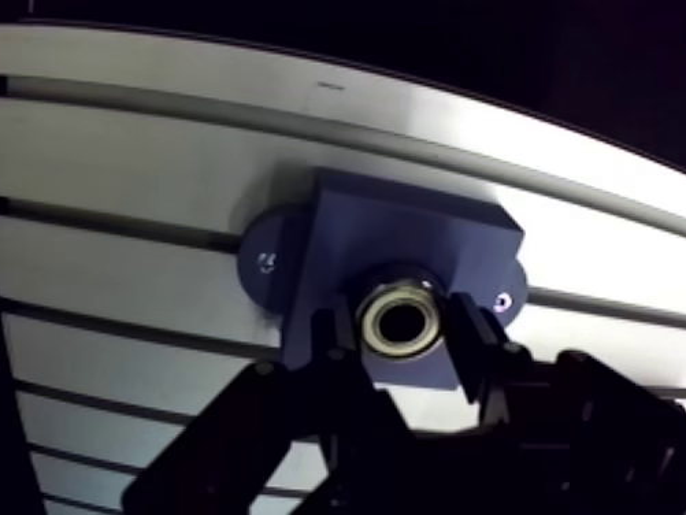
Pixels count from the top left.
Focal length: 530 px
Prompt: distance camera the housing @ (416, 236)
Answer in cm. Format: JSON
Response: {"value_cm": 17.6}

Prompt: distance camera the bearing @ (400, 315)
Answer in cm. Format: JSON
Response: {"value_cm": 18.1}

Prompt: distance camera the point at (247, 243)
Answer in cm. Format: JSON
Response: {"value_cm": 18.8}

